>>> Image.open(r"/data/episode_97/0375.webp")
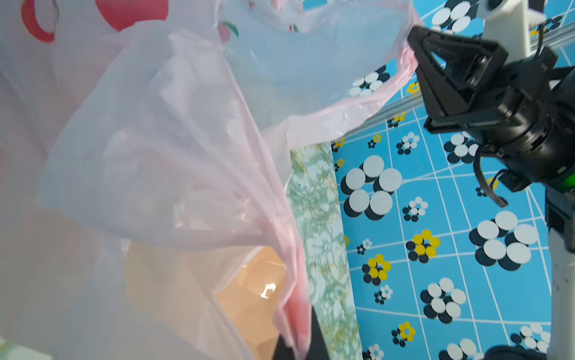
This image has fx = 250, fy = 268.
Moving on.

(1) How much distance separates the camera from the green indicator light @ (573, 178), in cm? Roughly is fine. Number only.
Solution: 22
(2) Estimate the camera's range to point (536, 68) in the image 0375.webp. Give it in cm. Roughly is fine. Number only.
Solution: 18
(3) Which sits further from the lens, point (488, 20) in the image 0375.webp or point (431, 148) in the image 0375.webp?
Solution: point (431, 148) in the image 0375.webp
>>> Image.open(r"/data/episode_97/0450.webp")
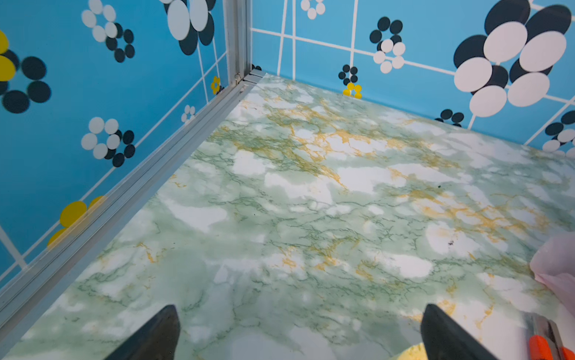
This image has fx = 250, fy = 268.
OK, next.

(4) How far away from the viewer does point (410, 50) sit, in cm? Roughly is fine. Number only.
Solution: 42
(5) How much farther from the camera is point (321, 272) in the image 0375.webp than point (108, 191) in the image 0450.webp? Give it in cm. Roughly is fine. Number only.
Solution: 34
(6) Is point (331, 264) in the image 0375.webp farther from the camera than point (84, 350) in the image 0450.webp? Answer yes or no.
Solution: Yes
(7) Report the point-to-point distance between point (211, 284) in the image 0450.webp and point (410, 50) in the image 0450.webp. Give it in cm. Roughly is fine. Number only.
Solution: 46
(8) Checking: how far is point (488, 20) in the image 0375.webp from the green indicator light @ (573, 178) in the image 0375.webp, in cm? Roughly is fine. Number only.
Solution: 17
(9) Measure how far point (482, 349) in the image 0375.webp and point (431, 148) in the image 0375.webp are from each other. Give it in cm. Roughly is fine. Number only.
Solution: 53
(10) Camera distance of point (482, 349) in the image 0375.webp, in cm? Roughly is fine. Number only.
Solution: 61
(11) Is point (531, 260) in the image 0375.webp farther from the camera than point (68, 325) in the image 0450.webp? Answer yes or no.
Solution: Yes
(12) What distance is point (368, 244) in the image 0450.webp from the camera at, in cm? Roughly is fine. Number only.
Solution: 25
